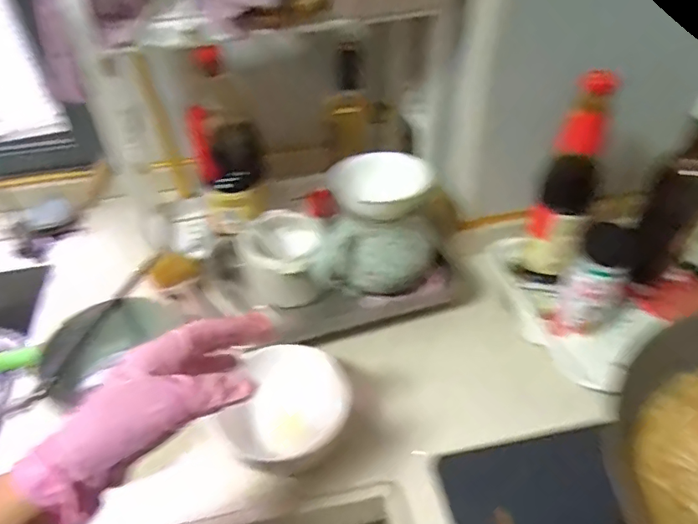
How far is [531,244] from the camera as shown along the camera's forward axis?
73.4 cm

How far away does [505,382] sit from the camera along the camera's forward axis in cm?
60.1

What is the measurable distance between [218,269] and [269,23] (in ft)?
1.061

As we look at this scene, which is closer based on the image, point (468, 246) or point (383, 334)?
point (383, 334)

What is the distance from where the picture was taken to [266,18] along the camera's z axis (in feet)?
1.835

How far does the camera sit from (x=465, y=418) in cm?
57.4

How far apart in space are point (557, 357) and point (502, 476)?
167mm

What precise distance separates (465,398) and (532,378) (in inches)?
3.25

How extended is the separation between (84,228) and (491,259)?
637mm

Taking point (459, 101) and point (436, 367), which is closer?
point (436, 367)

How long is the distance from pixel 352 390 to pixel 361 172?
273 mm

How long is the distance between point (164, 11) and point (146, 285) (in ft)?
1.036

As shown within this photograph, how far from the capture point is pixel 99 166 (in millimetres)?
820

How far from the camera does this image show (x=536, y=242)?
0.705 metres

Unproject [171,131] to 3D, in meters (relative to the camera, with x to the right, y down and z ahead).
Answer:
(-0.266, -0.195, 0.786)

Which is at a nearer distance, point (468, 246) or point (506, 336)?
point (506, 336)

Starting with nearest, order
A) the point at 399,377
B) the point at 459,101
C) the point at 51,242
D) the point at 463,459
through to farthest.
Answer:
1. the point at 463,459
2. the point at 399,377
3. the point at 459,101
4. the point at 51,242

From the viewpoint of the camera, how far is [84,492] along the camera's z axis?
0.959 ft

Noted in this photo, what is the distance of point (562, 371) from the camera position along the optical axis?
0.597 meters

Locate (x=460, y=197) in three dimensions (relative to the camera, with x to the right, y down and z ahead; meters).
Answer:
(0.158, -0.091, 0.744)

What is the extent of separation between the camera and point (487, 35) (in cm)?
59.5

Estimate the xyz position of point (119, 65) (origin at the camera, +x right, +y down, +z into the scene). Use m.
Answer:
(-0.268, -0.229, 0.613)

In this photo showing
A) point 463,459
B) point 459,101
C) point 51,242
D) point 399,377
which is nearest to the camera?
point 463,459
